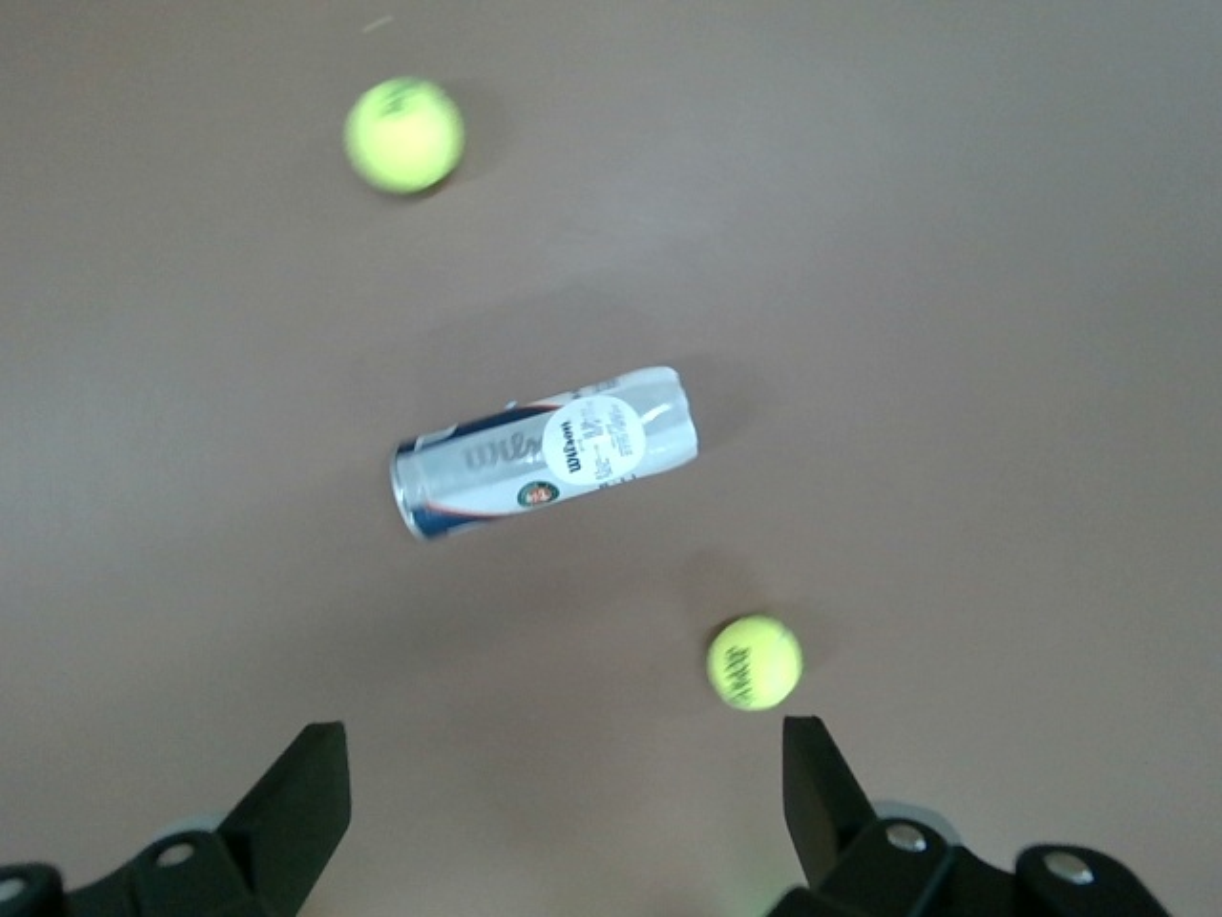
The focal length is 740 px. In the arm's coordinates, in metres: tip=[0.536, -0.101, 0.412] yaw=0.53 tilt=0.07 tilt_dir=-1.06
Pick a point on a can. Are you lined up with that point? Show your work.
Can: pixel (617, 430)
Spot straight below the gripper: (595, 455)
Gap right in the picture ≈ 0.016 m
Gap up in the picture ≈ 0.017 m
Picture right, in the arm's axes = (cos(yaw), sin(yaw)) = (cos(0.53), sin(0.53)) = (0.863, 0.506)
Picture up, in the arm's axes = (-sin(yaw), cos(yaw)) = (-0.506, 0.863)
Move = gap right × picture right + gap up × picture up = 0.016 × (0.863, 0.506) + 0.017 × (-0.506, 0.863) = (0.005, 0.023) m
New position = tip + move = (0.536, -0.101) + (0.005, 0.023) = (0.541, -0.078) m
Length of the move = √(0.005² + 0.023²) = 0.024 m
Lined up (within 0.02 m)? 0.024 ≥ 0.02, so no
